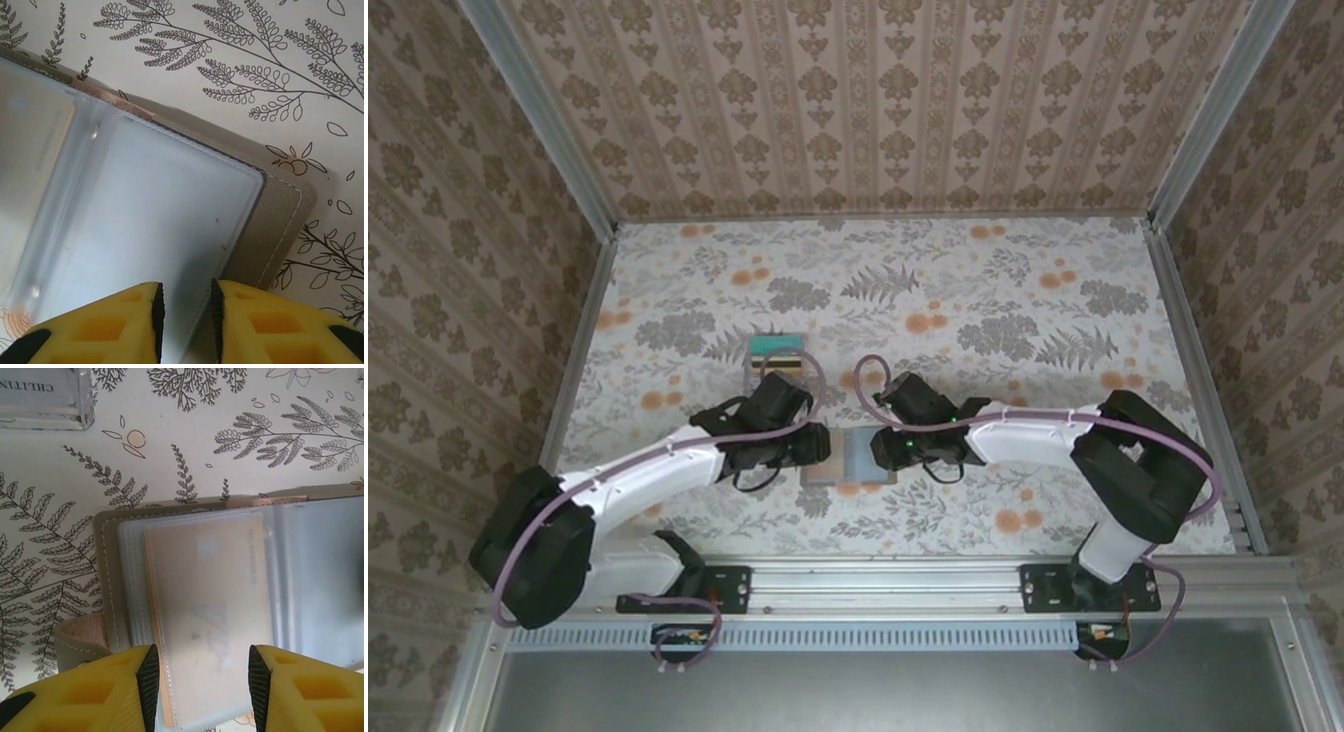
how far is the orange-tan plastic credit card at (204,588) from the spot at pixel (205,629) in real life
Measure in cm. 1.8 centimeters
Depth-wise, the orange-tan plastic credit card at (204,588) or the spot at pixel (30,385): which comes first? the spot at pixel (30,385)
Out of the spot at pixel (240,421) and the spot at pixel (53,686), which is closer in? the spot at pixel (53,686)
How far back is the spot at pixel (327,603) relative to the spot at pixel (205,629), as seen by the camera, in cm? 2.2 centimeters
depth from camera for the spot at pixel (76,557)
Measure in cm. 12.0 centimeters
